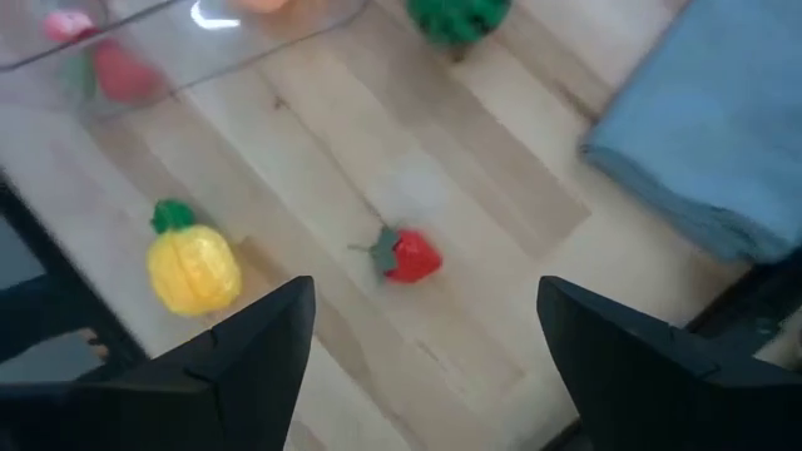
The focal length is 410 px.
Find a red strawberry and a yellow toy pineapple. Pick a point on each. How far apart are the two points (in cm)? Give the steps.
Red strawberry: pixel (407, 258), depth ≈ 22.6 cm
Yellow toy pineapple: pixel (196, 276), depth ≈ 23.1 cm
Difference across the image ≈ 12.1 cm
Depth difference = 23.1 − 22.6 = 0.5 cm
Straight-line distance = √(difference across the image² + depth difference²) = √(12.1² + 0.5²) = 12.1 cm
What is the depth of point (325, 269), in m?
0.261
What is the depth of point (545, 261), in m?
0.244
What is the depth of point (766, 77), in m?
0.221
